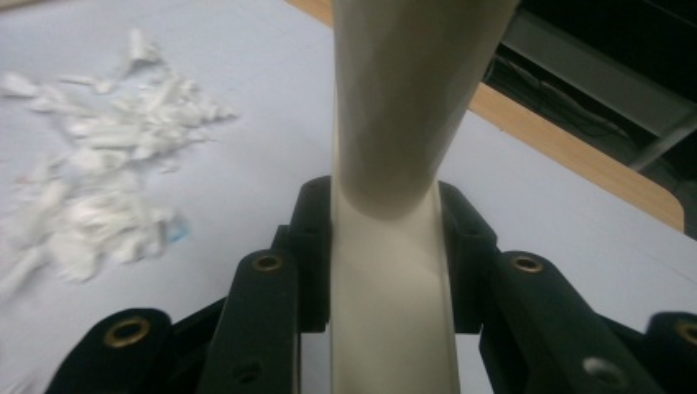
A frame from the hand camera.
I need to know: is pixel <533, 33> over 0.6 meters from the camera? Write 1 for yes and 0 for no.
1
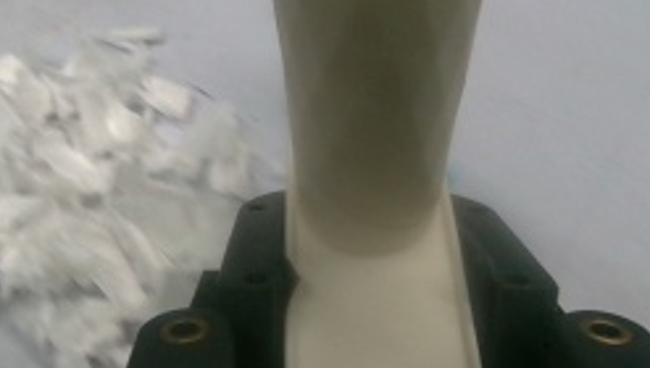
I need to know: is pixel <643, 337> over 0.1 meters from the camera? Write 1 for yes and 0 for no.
0
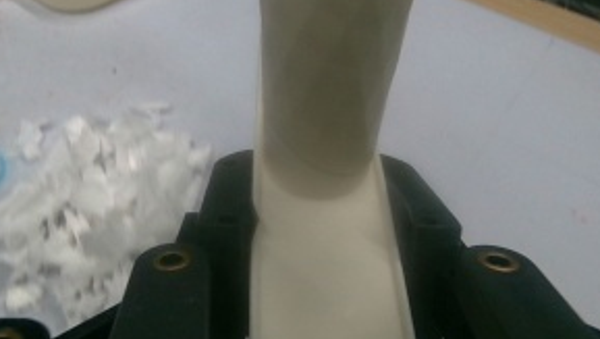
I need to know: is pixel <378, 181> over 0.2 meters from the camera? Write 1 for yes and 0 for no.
0
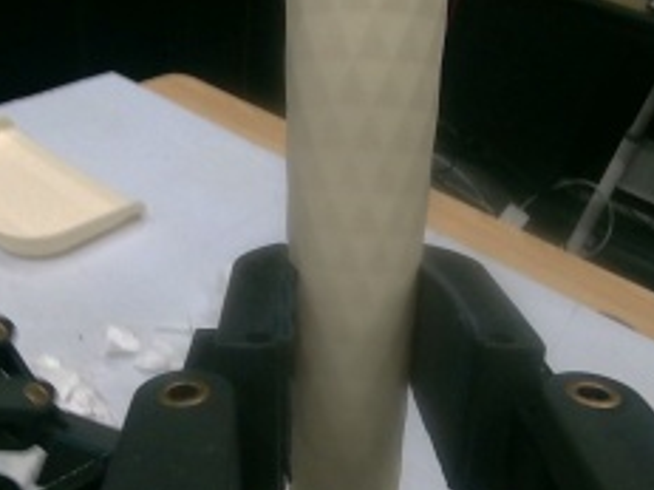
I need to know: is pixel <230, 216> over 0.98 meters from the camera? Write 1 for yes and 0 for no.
0
